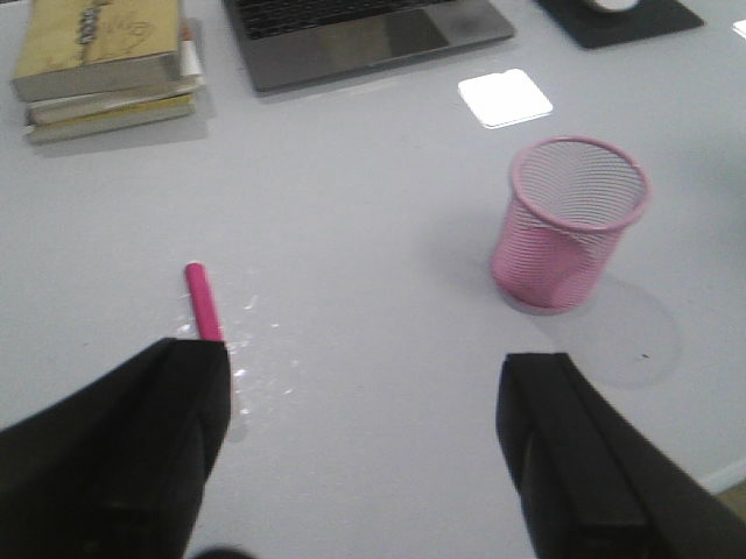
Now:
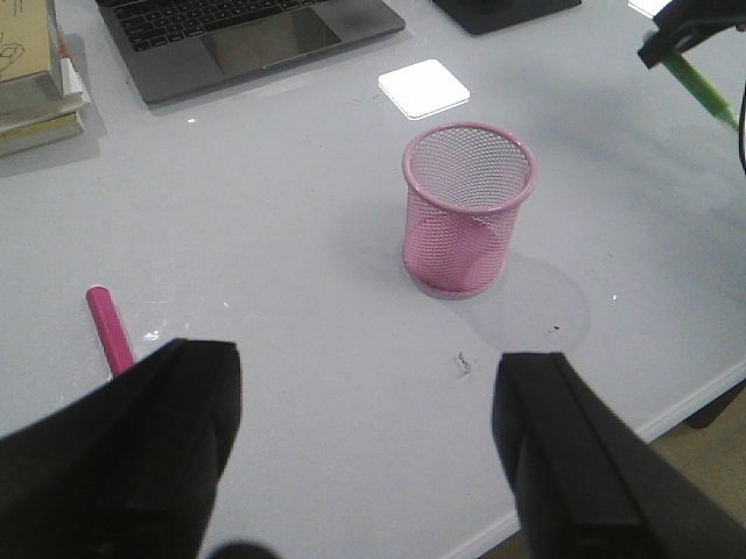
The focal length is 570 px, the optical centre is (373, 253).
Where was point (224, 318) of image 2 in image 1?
[309, 304]
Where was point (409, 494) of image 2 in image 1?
[476, 504]
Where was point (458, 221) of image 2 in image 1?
[557, 236]
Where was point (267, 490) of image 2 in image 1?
[336, 477]
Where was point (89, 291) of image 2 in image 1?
[187, 266]
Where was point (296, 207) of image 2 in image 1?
[388, 205]
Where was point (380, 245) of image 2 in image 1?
[468, 251]
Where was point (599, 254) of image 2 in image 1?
[700, 287]
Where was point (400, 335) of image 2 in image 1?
[480, 344]
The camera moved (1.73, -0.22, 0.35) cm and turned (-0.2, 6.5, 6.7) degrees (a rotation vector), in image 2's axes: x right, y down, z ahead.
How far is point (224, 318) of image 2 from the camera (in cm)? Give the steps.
Same point in image 1: (309, 304)
Lens distortion: small
With the camera's turn undone = (309, 304) rotated by (0.2, -6.5, -6.7) degrees = (249, 314)
Shift in x = 249 - 224 = 25 px
Pixels from centre = 249 - 373 = -124 px
Depth = (focal length * move right - pixels from centre * move ahead) / shift = (570 * 1.73 - (-124) * 0.35) / 25 = (986.1 - (-43.4)) / 25 = 1029.5 / 25 = 41.2 cm
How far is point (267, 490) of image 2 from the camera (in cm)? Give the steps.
Same point in image 1: (336, 477)
Lens distortion: small
With the camera's turn undone = (336, 477) rotated by (0.2, -6.5, -6.7) degrees = (297, 484)
Shift in x = 297 - 267 = 30 px
Pixels from centre = 297 - 373 = -76 px
Depth = (focal length * move right - pixels from centre * move ahead) / shift = (570 * 1.73 - (-76) * 0.35) / 30 = (986.1 - (-26.6)) / 30 = 1012.7 / 30 = 33.8 cm
